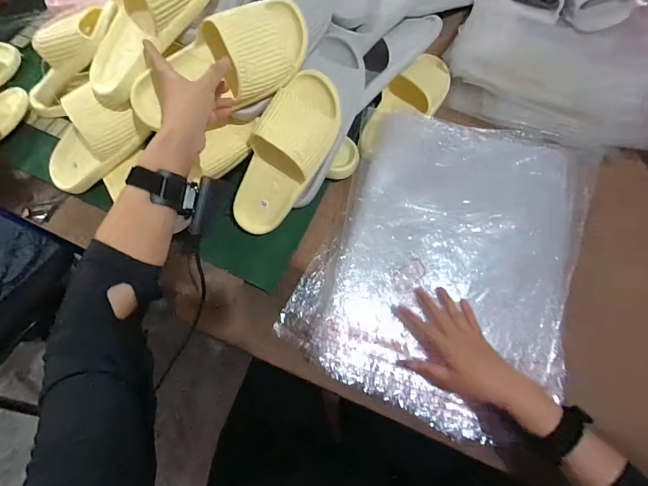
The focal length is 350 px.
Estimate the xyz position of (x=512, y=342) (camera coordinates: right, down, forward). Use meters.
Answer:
(0.251, 0.132, 0.474)

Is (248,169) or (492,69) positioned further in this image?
(492,69)

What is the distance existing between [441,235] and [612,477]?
0.32 metres

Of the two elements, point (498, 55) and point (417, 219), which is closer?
point (417, 219)

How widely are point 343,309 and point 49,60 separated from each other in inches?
23.43

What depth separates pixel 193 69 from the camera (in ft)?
1.42

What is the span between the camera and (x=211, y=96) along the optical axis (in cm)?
39.3

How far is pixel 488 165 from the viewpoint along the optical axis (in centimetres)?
56.7

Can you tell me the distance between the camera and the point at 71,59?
524mm

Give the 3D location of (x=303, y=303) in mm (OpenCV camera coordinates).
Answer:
(-32, 91, 534)

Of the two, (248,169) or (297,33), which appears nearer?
(297,33)

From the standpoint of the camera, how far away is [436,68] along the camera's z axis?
65.7 centimetres

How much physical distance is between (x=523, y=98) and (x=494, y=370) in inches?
20.50

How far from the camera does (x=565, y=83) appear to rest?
0.63 m

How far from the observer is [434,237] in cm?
54.2

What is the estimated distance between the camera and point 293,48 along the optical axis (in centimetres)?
46.0

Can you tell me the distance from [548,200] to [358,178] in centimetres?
28.7

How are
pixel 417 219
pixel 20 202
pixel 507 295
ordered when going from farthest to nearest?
pixel 20 202, pixel 417 219, pixel 507 295

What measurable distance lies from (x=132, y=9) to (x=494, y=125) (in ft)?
1.92

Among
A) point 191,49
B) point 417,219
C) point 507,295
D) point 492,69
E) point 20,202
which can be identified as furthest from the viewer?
point 492,69

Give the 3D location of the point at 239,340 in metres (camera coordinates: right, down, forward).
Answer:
(-0.129, 0.147, 0.529)

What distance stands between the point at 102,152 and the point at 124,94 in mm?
115

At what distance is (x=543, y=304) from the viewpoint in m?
0.48
